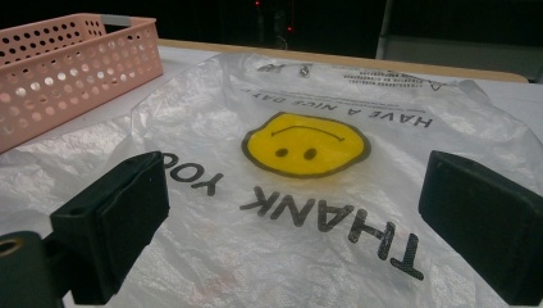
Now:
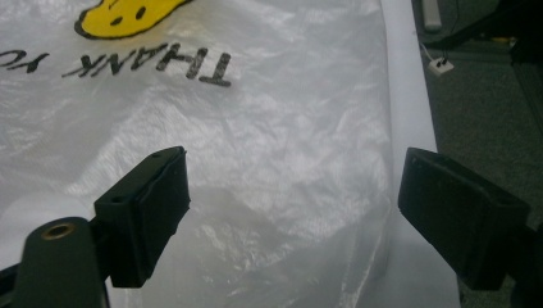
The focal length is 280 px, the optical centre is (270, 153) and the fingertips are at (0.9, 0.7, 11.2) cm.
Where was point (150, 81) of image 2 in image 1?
[342, 251]
